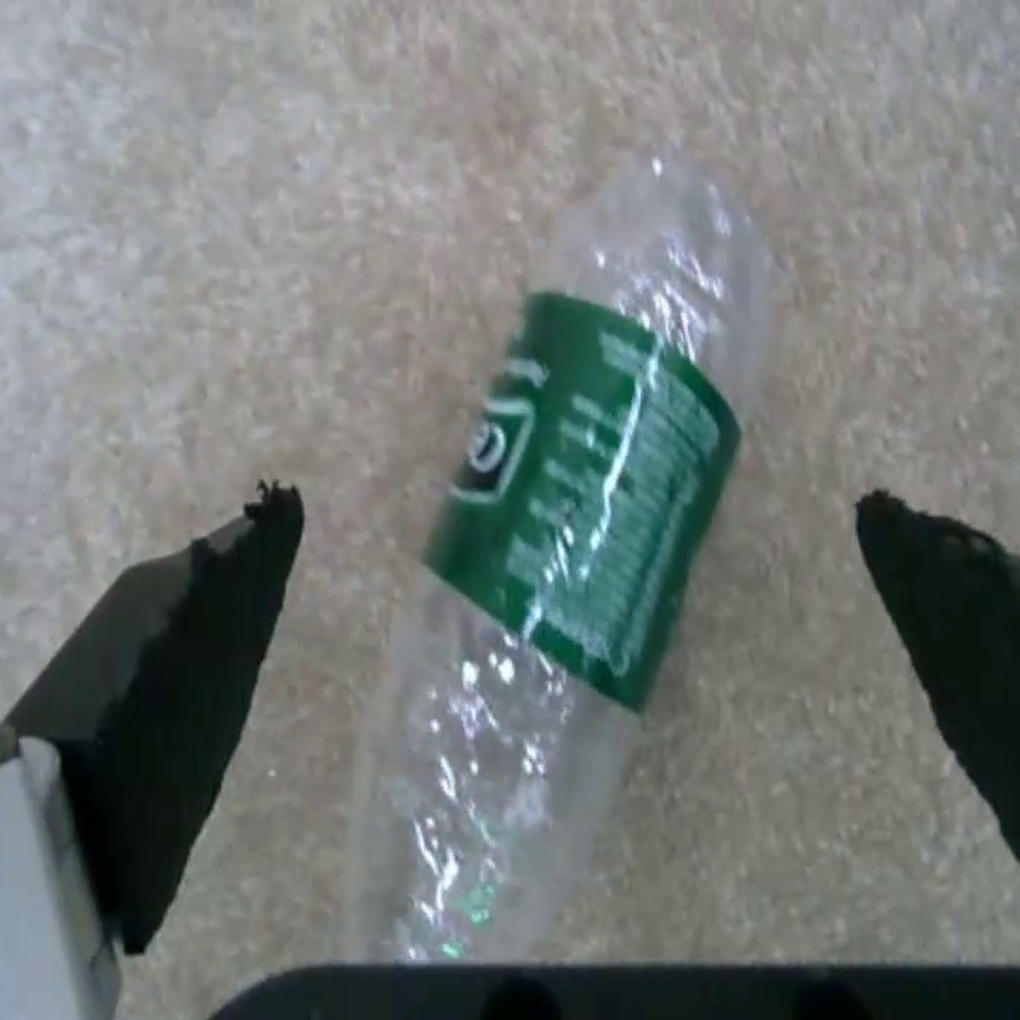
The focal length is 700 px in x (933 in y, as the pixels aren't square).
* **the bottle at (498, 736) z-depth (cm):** 14.5
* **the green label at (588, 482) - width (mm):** 53
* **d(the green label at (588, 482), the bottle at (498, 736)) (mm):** 44
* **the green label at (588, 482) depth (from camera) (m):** 0.139
